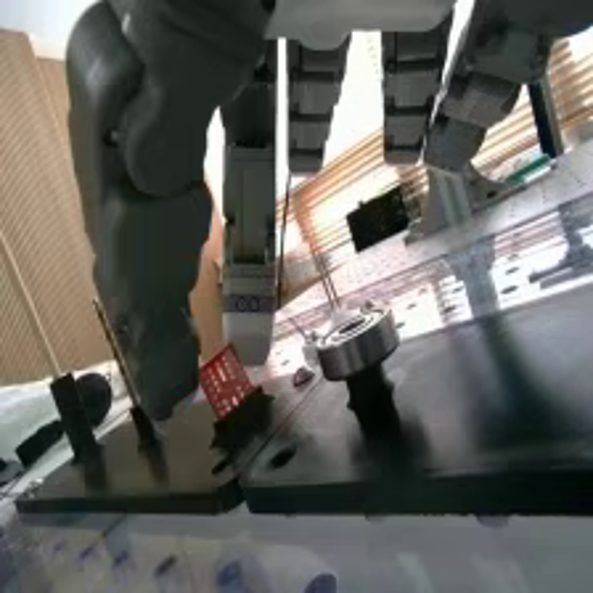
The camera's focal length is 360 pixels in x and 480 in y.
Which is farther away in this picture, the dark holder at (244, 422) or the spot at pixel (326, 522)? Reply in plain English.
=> Comparing the dark holder at (244, 422) with the spot at pixel (326, 522), the object at greater depth is the dark holder at (244, 422).
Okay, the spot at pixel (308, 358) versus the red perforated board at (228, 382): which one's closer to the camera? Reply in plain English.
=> Comparing the spot at pixel (308, 358) and the red perforated board at (228, 382), the smaller distance from the camera belongs to the red perforated board at (228, 382).
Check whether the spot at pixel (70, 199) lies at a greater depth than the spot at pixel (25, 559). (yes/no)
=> yes
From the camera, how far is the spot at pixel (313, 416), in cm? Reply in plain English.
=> From where the picture was taken, the spot at pixel (313, 416) is about 11.6 cm away.
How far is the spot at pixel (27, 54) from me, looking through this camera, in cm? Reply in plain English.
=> In this image, the depth of the spot at pixel (27, 54) is roughly 251.3 cm.
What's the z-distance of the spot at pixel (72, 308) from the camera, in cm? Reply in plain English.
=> Measured from the camera, the spot at pixel (72, 308) is 240.0 cm away.
